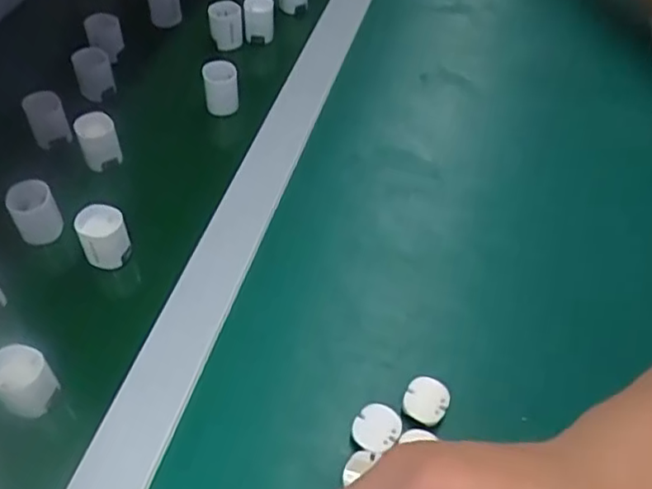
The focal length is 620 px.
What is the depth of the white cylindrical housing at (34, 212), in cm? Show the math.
Endpoints: (21, 181), (49, 244)
Actual size ≈ 4.8 cm
Size in pixels = √((49 - 21)² + (244 - 181)²) = 69 px
Depth = focal length · actual size / size in pixels = 620 · 4.8 / 69 = 43.1 cm
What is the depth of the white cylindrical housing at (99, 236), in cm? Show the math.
Endpoints: (101, 204), (101, 269)
Actual size ≈ 4.4 cm
Size in pixels = 269 - 204 = 65 px
Depth = focal length · actual size / size in pixels = 620 · 4.4 / 65 = 42.0 cm
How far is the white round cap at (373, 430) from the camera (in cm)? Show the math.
Endpoints: (351, 426), (402, 426)
Actual size ≈ 2.9 cm
Size in pixels = 402 - 351 = 51 px
Depth = focal length · actual size / size in pixels = 620 · 2.9 / 51 = 35.3 cm
